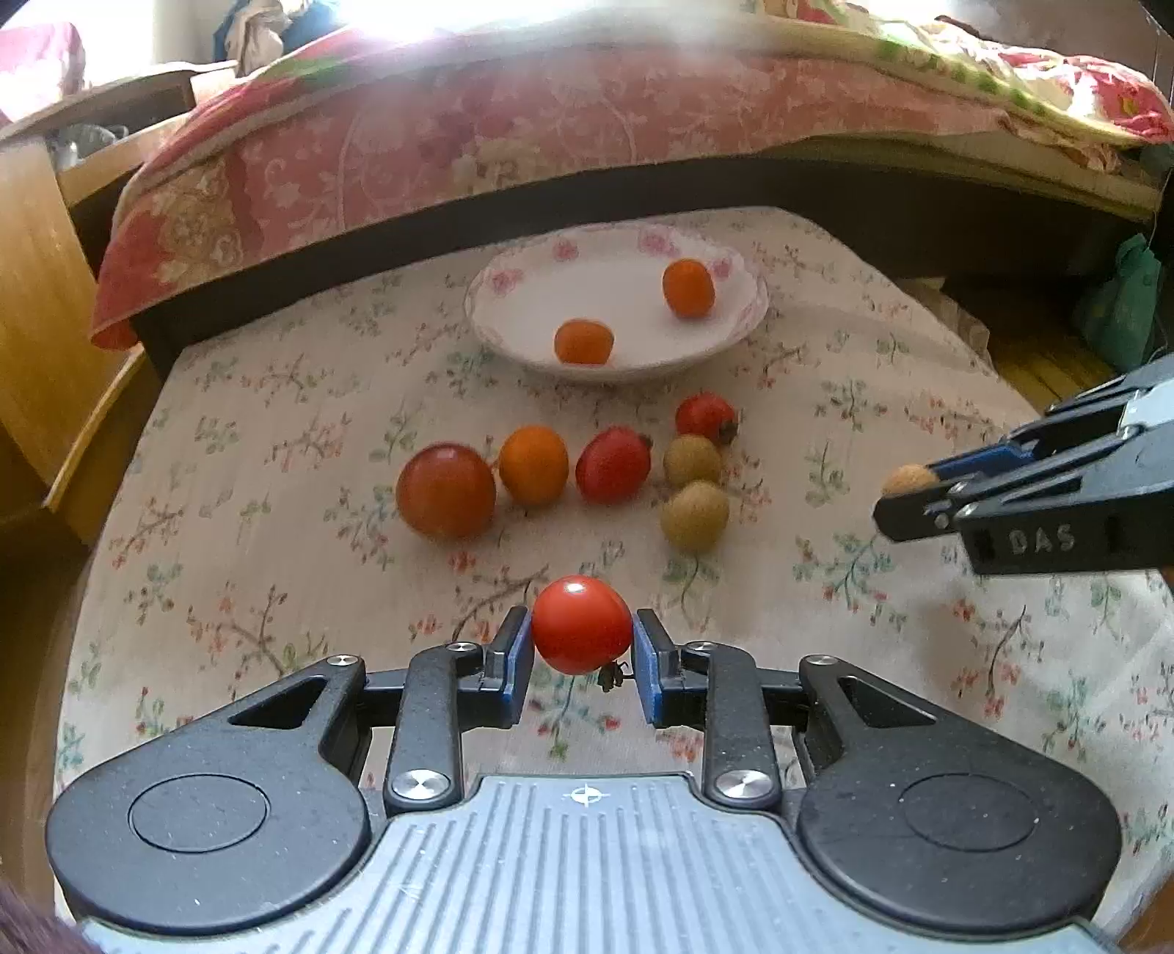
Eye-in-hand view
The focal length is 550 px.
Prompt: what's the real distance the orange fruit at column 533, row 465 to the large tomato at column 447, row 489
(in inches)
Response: Roughly 1.5 in

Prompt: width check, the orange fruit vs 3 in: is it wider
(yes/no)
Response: No

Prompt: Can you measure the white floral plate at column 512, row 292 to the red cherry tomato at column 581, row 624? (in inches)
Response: Roughly 10.6 in

